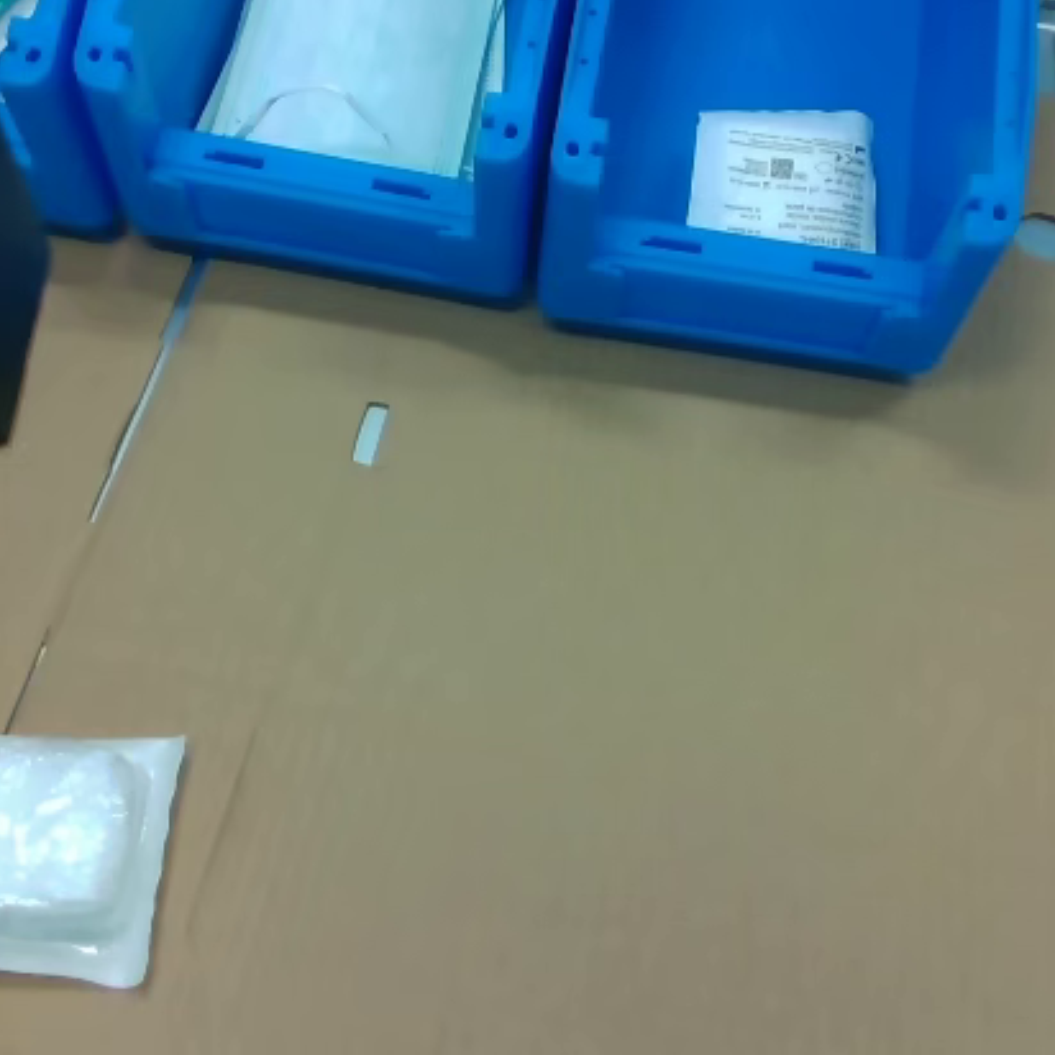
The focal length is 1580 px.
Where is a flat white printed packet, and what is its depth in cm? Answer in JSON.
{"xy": [787, 177], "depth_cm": 60.2}
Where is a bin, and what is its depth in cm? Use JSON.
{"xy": [728, 298], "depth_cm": 55.8}
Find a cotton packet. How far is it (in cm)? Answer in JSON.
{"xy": [16, 848], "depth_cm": 44.5}
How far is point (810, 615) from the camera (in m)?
0.537
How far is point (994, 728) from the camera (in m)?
0.518
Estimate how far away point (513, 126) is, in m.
0.513
